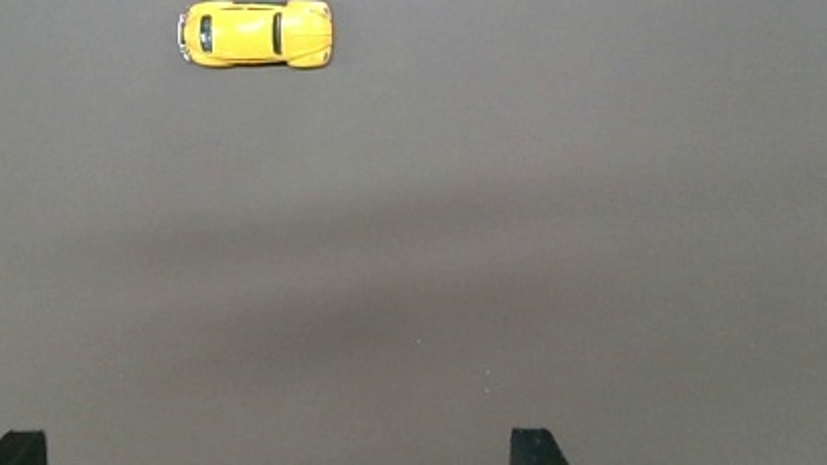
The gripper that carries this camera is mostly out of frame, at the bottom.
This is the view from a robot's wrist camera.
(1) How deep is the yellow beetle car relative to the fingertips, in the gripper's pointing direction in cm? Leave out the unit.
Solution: 39.4
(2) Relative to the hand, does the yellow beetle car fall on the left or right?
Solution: left
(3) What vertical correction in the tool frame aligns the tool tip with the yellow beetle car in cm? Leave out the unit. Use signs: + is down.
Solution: -11.1
